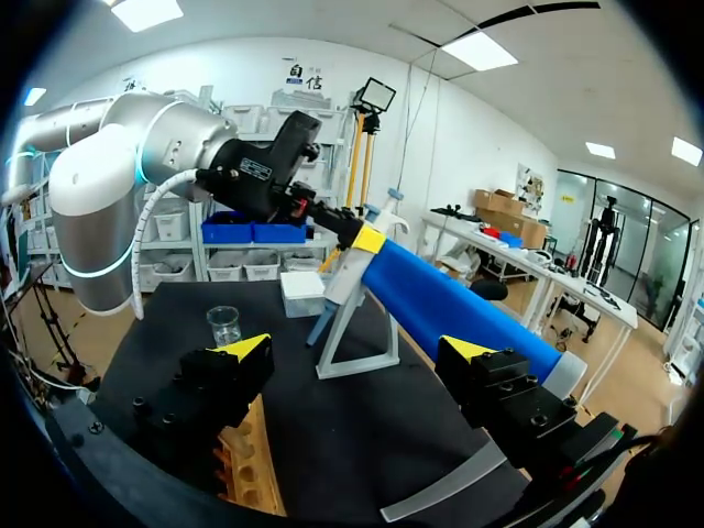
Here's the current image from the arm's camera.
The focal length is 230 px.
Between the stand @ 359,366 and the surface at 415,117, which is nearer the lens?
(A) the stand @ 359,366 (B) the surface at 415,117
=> A
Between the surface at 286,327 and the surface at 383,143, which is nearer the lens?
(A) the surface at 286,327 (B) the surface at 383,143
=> A
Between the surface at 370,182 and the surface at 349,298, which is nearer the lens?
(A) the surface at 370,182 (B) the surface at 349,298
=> B
